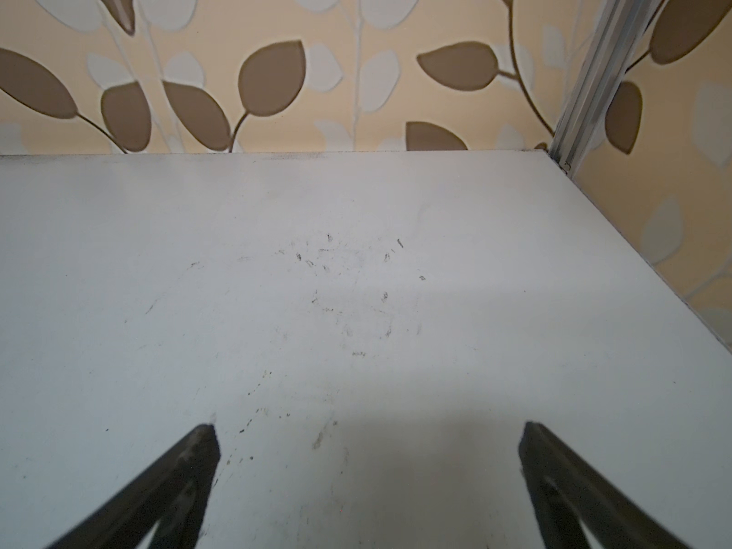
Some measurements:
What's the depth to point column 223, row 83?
0.418 meters.
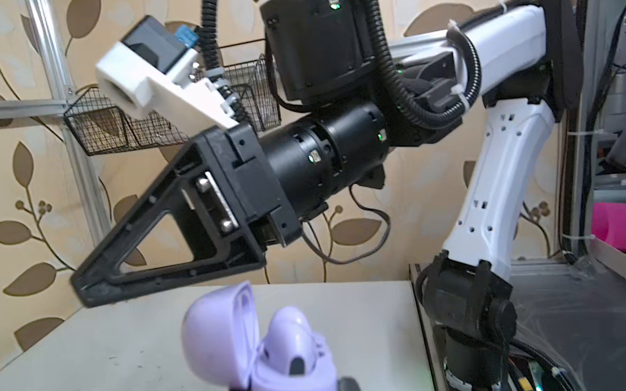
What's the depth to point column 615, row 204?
0.670 meters.
